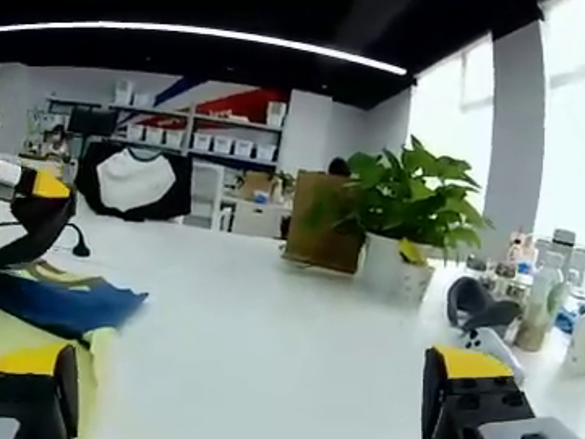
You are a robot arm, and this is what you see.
Quick one: how much further out is the point at (x=490, y=162) than the point at (x=324, y=313)? (in feet) Answer in JSON. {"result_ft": 6}
What distance is the point at (x=503, y=159) from the camera at? (in feet) Answer in JSON. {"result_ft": 8}
Between the point at (x=161, y=177) and the point at (x=164, y=104), which is nearer the lens? Answer in JSON. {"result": "point at (x=161, y=177)"}
closest to cam between the point at (x=217, y=305) and the point at (x=17, y=119)? Answer in JSON. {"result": "point at (x=217, y=305)"}
Distance between the point at (x=217, y=305) and the point at (x=503, y=159) please
(in feet) Answer in JSON. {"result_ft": 9}
